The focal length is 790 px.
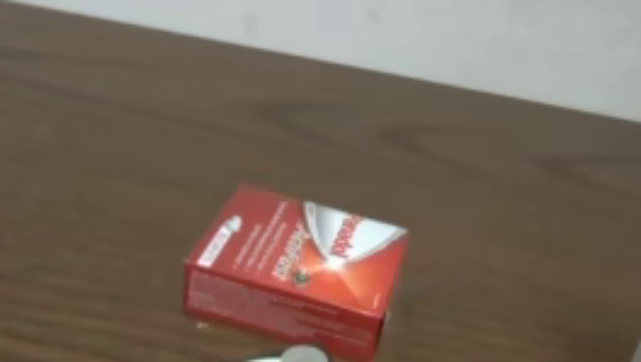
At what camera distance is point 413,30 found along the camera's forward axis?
1.966 feet

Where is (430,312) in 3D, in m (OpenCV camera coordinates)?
(0.055, 0.064, 0.381)

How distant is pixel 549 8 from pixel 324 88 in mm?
180

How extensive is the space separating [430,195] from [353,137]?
2.90 inches

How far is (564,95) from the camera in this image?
61.2cm

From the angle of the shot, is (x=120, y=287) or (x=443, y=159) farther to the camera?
(x=443, y=159)

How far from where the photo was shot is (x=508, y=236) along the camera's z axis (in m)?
0.447

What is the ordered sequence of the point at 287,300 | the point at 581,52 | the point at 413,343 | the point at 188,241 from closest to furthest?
the point at 287,300
the point at 413,343
the point at 188,241
the point at 581,52

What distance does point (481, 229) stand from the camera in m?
0.448

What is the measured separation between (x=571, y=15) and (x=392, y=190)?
0.739 feet

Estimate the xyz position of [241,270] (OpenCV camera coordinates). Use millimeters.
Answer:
(-32, 38, 341)

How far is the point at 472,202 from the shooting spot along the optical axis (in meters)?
0.473

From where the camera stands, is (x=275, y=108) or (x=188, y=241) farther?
(x=275, y=108)

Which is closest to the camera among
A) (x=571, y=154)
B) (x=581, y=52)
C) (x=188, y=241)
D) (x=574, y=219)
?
(x=188, y=241)

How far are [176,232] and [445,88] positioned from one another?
27.9cm

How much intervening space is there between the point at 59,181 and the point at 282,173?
11.8 cm

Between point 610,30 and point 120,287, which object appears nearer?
point 120,287

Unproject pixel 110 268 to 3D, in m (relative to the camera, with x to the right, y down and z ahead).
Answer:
(-0.094, 0.040, 0.378)

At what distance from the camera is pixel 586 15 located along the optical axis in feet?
1.899

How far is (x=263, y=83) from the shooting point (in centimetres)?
56.6

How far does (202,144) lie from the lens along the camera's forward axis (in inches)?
19.10

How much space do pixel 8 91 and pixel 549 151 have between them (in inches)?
13.83

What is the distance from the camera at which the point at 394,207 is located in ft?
1.494
